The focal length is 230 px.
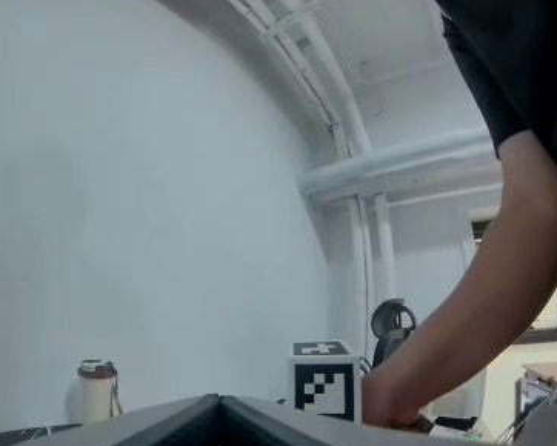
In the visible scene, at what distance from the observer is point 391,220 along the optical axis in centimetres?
197.6

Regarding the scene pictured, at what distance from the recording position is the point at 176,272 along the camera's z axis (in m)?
0.725

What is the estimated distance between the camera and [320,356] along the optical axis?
0.607 feet

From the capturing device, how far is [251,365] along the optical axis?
3.068 ft

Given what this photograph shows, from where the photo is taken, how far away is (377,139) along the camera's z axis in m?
2.056

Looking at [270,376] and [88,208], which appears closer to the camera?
[88,208]

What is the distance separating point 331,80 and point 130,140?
6.046 feet

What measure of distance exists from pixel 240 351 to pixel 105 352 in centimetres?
60.0

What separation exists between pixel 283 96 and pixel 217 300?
199.8 centimetres

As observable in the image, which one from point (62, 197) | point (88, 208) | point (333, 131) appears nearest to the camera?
point (62, 197)

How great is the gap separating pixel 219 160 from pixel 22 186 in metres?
0.821

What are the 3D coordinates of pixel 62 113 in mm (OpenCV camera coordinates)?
(-609, -383, 509)

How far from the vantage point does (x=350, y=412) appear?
15.7 cm

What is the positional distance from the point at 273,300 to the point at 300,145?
146.9 cm

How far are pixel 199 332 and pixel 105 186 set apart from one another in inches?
23.46

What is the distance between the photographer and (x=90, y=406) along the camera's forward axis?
28.1cm

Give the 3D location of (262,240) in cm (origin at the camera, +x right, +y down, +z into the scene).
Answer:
(-8.4, 9.3, 125.0)

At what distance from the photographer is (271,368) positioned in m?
1.064

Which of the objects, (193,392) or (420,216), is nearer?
(193,392)

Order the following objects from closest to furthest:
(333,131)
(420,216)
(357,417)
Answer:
(357,417)
(420,216)
(333,131)

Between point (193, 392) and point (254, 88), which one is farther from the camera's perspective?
point (254, 88)

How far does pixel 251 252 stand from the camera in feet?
3.725

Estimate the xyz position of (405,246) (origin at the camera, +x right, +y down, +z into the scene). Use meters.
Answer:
(1.033, 0.154, 1.868)
